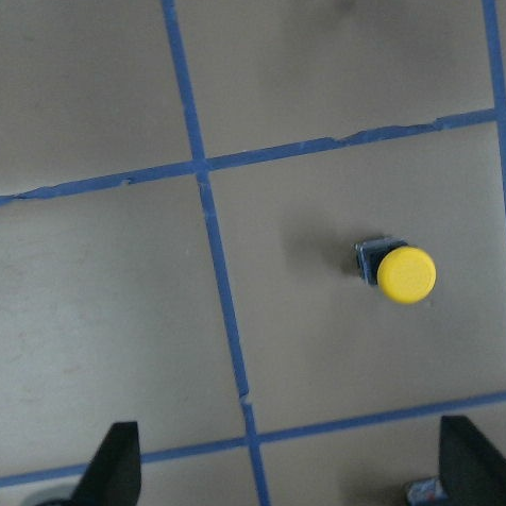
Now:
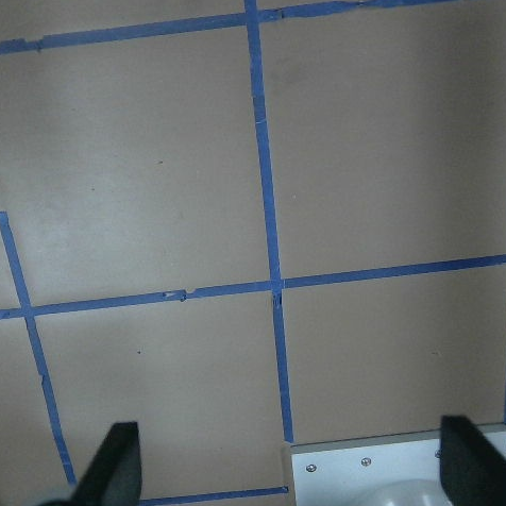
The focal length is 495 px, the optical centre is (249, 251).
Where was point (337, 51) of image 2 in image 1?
[1, 244]
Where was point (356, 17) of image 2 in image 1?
[14, 210]
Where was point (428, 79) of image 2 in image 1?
[105, 264]
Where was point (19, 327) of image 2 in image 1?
out of view
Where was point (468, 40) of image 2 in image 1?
[139, 223]
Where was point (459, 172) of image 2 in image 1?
[162, 356]
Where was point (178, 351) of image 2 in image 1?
out of view
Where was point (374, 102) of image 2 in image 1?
[52, 291]
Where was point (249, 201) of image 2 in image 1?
out of view
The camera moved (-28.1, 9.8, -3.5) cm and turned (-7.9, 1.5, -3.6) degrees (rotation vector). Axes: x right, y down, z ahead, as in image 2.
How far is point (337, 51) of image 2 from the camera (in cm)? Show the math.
Same point in image 1: (1, 244)
Lens distortion: small
With the camera's turn undone = (1, 244) rotated by (7.9, -1.5, 3.6) degrees = (-16, 158)
Parallax in x = -16 - 337 = -353 px
Pixels from centre = -16 - 249 = -265 px
Depth = (focal length * move right - pixels from centre * move ahead) / parallax = (495 * (-28.1) - (-265) * (-3.5)) / (-353) = (-13909.5 - 927.5) / (-353) = -14837 / (-353) = 42.0 cm
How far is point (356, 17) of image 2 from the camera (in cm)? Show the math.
Same point in image 1: (14, 210)
Lens distortion: small
With the camera's turn undone = (14, 210) rotated by (7.9, -1.5, 3.6) degrees = (-3, 123)
Parallax in x = -3 - 356 = -359 px
Pixels from centre = -3 - 249 = -252 px
Depth = (focal length * move right - pixels from centre * move ahead) / parallax = (495 * (-28.1) - (-252) * (-3.5)) / (-359) = (-13909.5 - 882) / (-359) = -14791.5 / (-359) = 41.2 cm
